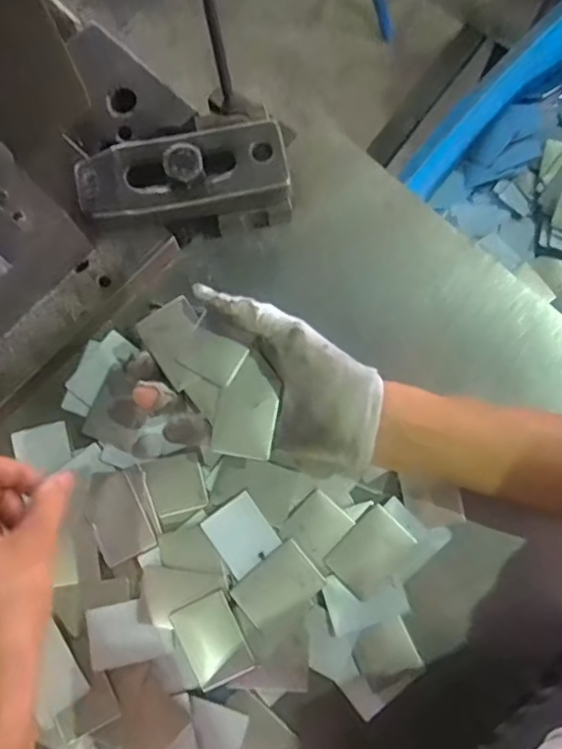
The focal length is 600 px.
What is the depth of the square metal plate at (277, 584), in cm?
35.6
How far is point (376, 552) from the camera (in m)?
0.360
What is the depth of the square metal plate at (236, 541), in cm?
36.0
